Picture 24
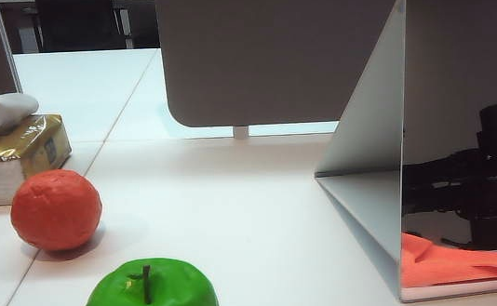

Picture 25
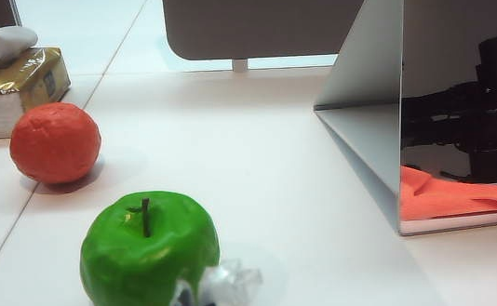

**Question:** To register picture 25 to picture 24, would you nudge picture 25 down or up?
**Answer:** Down

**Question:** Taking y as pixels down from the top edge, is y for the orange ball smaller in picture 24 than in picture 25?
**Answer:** No

